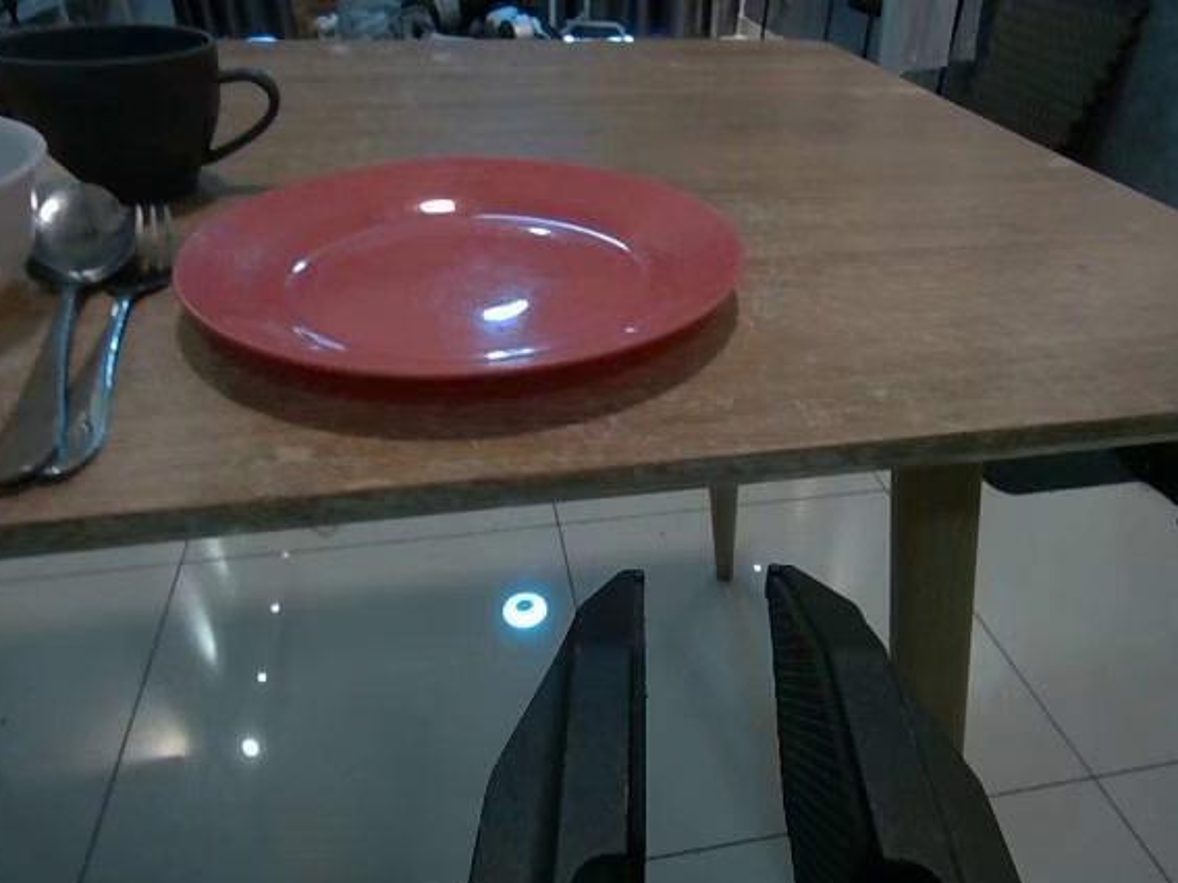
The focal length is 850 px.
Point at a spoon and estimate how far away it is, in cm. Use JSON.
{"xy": [84, 227], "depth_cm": 33.0}
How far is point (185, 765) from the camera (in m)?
0.989
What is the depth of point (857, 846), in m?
0.068
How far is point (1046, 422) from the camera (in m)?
0.270
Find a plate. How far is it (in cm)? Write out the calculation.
Pixel: (416, 269)
Edges: (175, 269), (738, 269)
Size in the image = 738 - 175 = 563 px
True size ~ 20.8 cm
Depth = focal length * true size / size in the image = 850 * 20.8 / 563 = 31.4 cm
